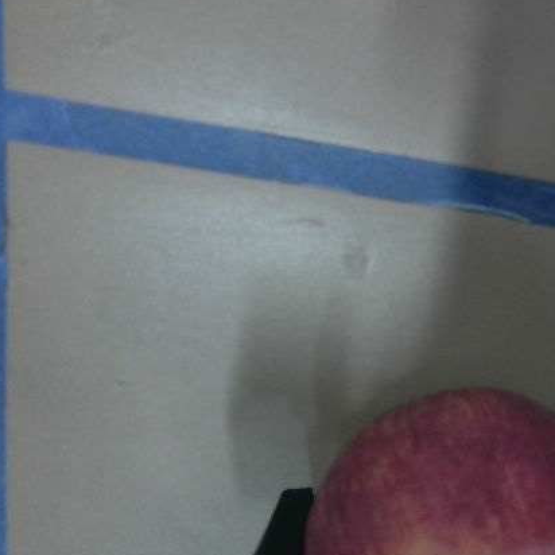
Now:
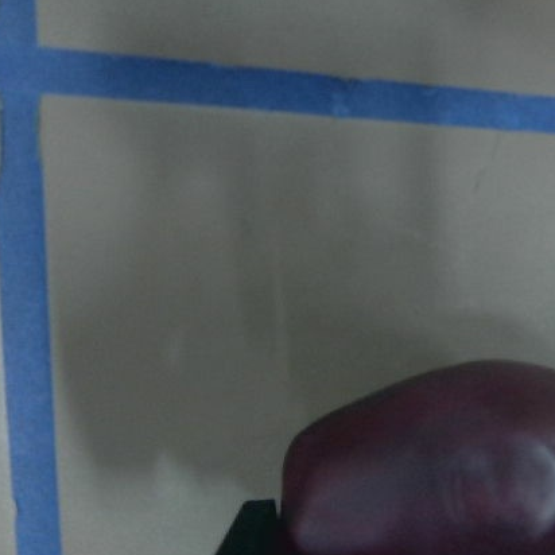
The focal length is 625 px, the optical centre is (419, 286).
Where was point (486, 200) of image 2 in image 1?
out of view
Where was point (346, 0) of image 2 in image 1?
out of view
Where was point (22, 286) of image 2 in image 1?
out of view
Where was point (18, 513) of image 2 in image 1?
out of view
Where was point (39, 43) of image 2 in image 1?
out of view
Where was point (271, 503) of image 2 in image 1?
on the gripper
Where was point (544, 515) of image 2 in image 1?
out of view
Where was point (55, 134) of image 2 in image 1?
out of view
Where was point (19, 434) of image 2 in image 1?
out of view
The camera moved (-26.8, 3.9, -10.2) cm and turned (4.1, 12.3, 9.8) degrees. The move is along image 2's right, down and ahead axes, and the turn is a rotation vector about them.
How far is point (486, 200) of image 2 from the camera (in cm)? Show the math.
Match in image 1: out of view, so can't triangulate
Depth ≈ 17.2 cm
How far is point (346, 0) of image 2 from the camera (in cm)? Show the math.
Match in image 1: out of view, so can't triangulate
Depth ≈ 15.2 cm
